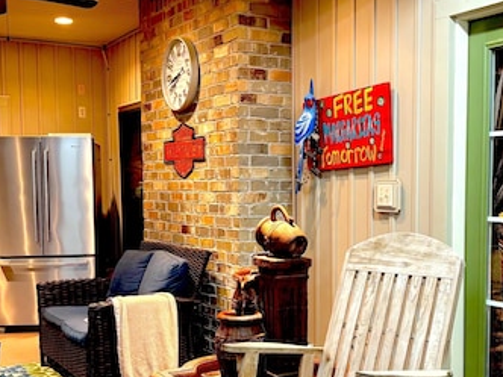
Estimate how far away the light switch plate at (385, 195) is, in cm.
355.1
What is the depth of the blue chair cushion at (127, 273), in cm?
464.5
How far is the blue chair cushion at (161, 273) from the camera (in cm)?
433.2
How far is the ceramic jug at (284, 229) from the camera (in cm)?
309.8
